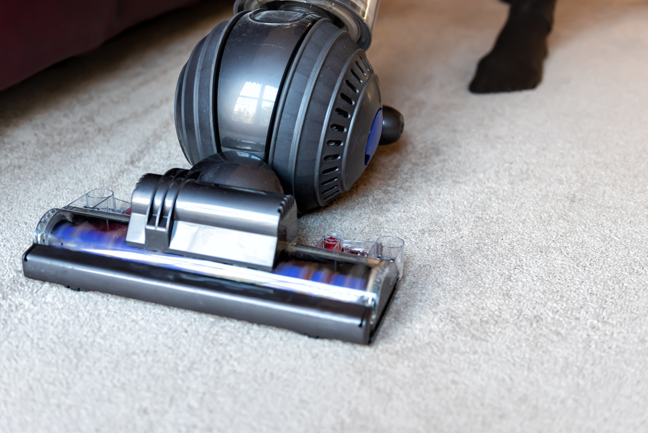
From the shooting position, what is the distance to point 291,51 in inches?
26.3

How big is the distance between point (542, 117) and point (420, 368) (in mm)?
749

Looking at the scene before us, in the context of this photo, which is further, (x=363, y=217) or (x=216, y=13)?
(x=216, y=13)

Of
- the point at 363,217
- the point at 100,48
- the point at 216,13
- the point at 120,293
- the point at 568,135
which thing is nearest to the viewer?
the point at 120,293

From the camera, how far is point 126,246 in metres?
0.63

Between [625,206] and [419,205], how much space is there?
31 cm

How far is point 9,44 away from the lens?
94cm

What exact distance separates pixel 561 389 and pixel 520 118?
2.31 feet

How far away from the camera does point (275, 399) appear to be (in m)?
0.53

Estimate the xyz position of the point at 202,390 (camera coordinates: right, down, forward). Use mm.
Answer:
(-111, 159, 535)

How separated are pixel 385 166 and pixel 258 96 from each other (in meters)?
0.35

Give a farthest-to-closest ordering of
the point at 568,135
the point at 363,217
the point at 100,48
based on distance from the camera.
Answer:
1. the point at 100,48
2. the point at 568,135
3. the point at 363,217

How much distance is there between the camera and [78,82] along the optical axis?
1.23 m

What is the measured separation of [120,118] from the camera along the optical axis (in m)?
1.09

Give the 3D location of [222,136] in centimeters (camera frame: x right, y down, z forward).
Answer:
(-12, -10, 69)

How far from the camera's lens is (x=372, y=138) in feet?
2.53

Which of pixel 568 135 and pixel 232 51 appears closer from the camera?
pixel 232 51

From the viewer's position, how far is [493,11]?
1799mm

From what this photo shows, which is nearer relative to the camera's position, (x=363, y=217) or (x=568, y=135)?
(x=363, y=217)

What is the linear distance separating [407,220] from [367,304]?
0.26 m

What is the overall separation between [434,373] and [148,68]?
1.03 meters

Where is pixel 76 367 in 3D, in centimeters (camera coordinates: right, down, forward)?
(-24, 14, 56)

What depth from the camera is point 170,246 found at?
0.61m
